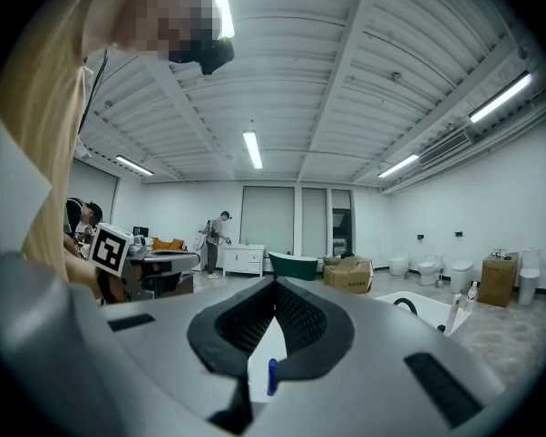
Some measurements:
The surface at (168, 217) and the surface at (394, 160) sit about 6700 mm from each other.
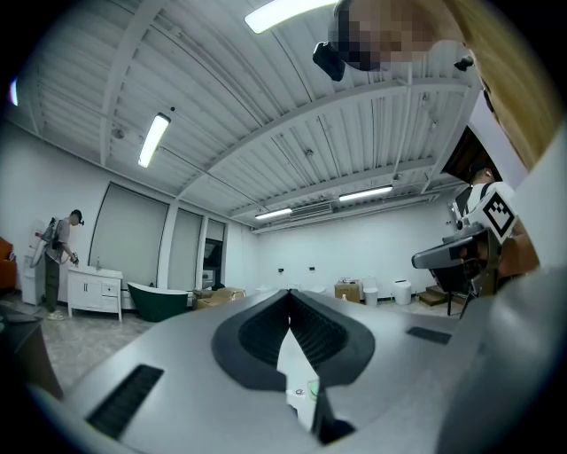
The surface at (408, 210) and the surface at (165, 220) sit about 6549 mm from each other.
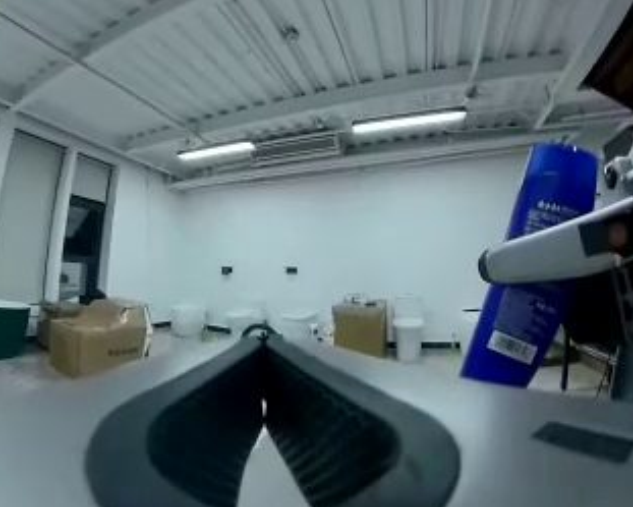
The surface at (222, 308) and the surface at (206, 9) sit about 4271 mm from each other.
